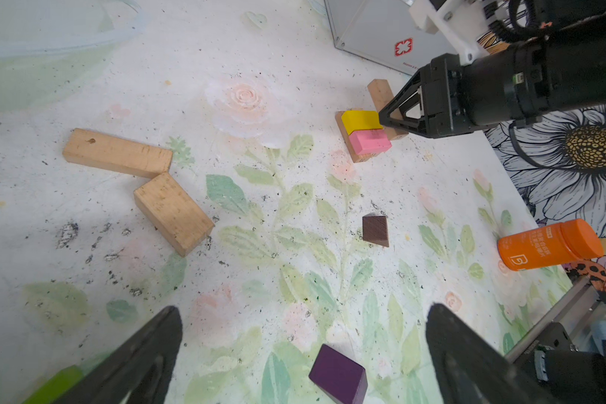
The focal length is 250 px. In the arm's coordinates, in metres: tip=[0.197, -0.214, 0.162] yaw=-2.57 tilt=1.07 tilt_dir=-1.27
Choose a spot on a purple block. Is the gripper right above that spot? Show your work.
Purple block: pixel (338, 375)
Going straight down, the gripper lands at: (224, 333)
Error right in the picture ≈ 0.097 m
Error up in the picture ≈ -0.030 m
Picture right, in the arm's axes = (cos(yaw), sin(yaw)) = (cos(-2.57), sin(-2.57)) = (-0.841, -0.541)
Picture up, in the arm's axes = (-sin(yaw), cos(yaw)) = (0.541, -0.841)
Move = error right * picture right + error up * picture up = 0.097 * (-0.841, -0.541) + (-0.030) * (0.541, -0.841) = (-0.098, -0.027) m
New position = tip + move = (0.197, -0.214) + (-0.098, -0.027) = (0.099, -0.241) m
Distance to move = sqrt((-0.098)^2 + (-0.027)^2) = 0.102 m
Lined up (within 0.02 m)? 0.102 >= 0.02, so no
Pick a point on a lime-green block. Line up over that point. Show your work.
Lime-green block: pixel (52, 387)
Going straight down, the gripper lands at: (224, 333)
Error right in the picture ≈ -0.094 m
Error up in the picture ≈ -0.025 m
Picture right, in the arm's axes = (cos(yaw), sin(yaw)) = (cos(-2.57), sin(-2.57)) = (-0.841, -0.541)
Picture up, in the arm's axes = (-sin(yaw), cos(yaw)) = (0.541, -0.841)
Move = error right * picture right + error up * picture up = -0.094 * (-0.841, -0.541) + (-0.025) * (0.541, -0.841) = (0.066, 0.072) m
New position = tip + move = (0.197, -0.214) + (0.066, 0.072) = (0.263, -0.142) m
Distance to move = sqrt(0.066^2 + 0.072^2) = 0.098 m
Lined up already (within 0.02 m)? 0.098 >= 0.02, so no
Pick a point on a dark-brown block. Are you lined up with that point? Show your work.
Dark-brown block: pixel (375, 229)
Going straight down, the gripper lands at: (224, 333)
Error right in the picture ≈ 0.164 m
Error up in the picture ≈ 0.103 m
Picture right, in the arm's axes = (cos(yaw), sin(yaw)) = (cos(-2.57), sin(-2.57)) = (-0.841, -0.541)
Picture up, in the arm's axes = (-sin(yaw), cos(yaw)) = (0.541, -0.841)
Move = error right * picture right + error up * picture up = 0.164 * (-0.841, -0.541) + 0.103 * (0.541, -0.841) = (-0.082, -0.175) m
New position = tip + move = (0.197, -0.214) + (-0.082, -0.175) = (0.115, -0.389) m
Distance to move = sqrt((-0.082)^2 + (-0.175)^2) = 0.193 m
Lined up (within 0.02 m)? 0.193 >= 0.02, so no
